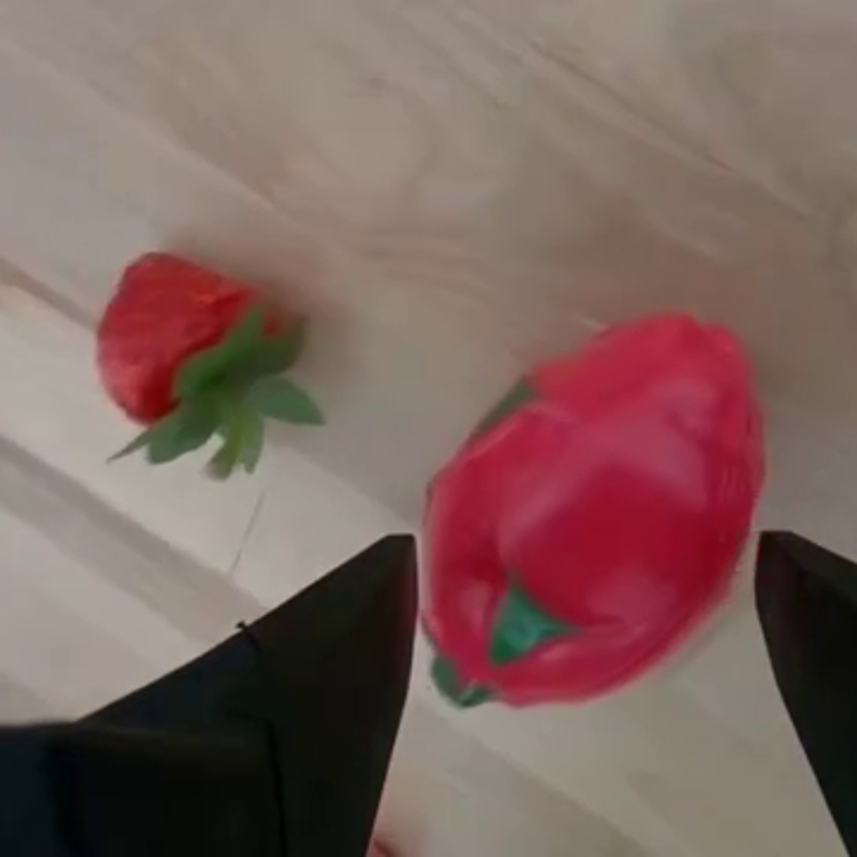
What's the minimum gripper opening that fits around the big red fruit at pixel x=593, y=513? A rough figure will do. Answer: Best guess: 5 cm.
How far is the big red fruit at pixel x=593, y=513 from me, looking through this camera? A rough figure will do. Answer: I'd estimate 10 cm.
